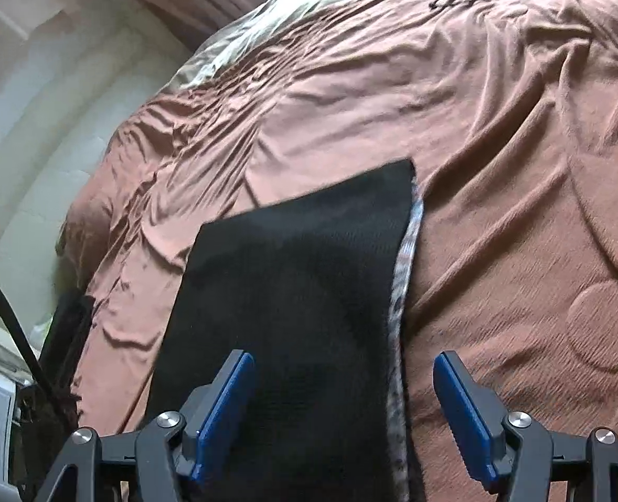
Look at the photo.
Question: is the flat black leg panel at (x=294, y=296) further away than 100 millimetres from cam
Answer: Yes

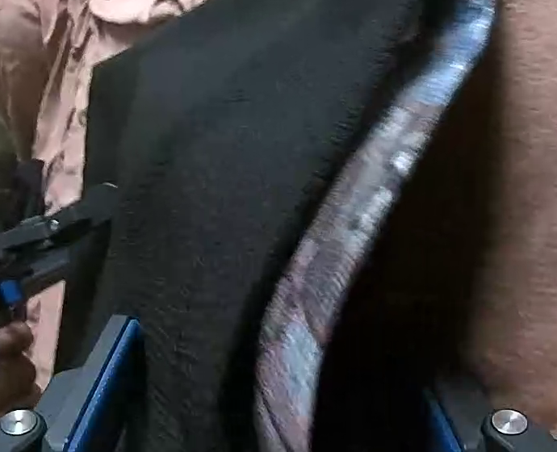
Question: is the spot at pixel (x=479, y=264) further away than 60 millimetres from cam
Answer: Yes

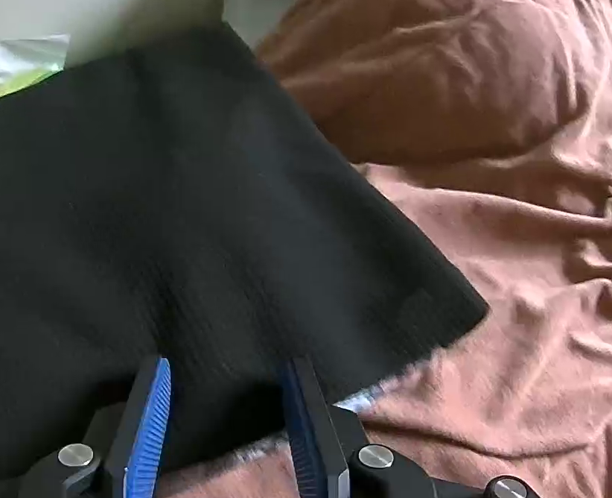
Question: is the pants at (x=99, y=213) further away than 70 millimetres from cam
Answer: Yes

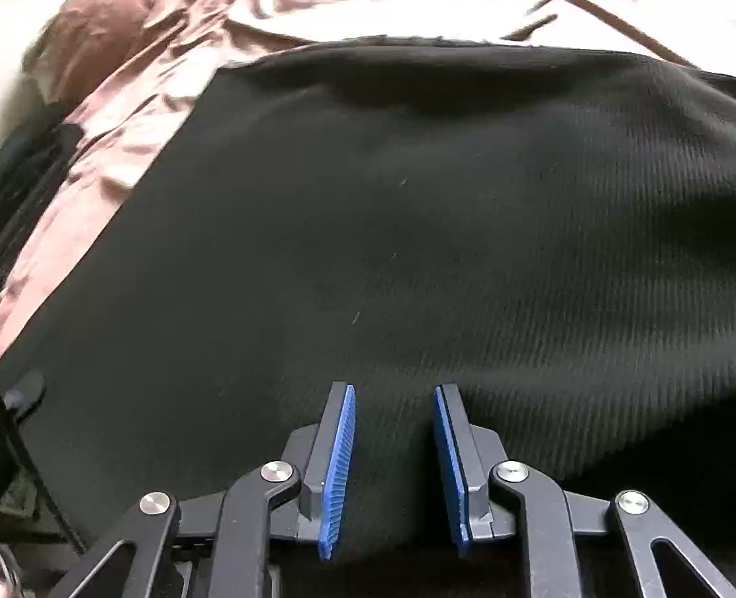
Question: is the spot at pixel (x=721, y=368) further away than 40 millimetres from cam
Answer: Yes

